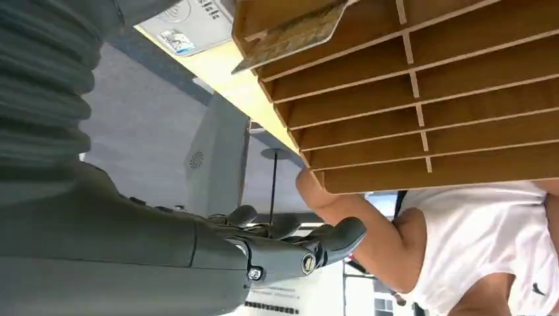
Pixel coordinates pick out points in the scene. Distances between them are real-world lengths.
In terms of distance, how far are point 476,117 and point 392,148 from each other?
6.3 cm

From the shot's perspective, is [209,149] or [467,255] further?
[209,149]

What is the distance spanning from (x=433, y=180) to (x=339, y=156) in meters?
0.080

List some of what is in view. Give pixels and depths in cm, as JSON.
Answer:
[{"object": "tray", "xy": [461, 105], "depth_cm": 19.9}]

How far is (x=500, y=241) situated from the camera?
589 millimetres

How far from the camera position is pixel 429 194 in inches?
25.12

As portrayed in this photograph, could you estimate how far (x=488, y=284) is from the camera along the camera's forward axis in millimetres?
584

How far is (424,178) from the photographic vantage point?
242mm

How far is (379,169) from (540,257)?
601mm

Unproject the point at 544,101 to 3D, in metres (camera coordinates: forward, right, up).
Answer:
(0.177, 0.165, 0.037)

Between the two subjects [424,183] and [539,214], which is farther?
[539,214]

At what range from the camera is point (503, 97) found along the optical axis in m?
0.188

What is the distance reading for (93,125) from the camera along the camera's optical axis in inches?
91.03

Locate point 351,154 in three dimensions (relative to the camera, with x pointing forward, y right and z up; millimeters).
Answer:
(255, 64, 5)

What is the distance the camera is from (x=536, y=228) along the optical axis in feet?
1.968

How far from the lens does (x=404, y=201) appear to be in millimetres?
688

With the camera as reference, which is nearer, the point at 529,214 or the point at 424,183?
the point at 424,183

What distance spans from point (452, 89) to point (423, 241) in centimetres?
51.6
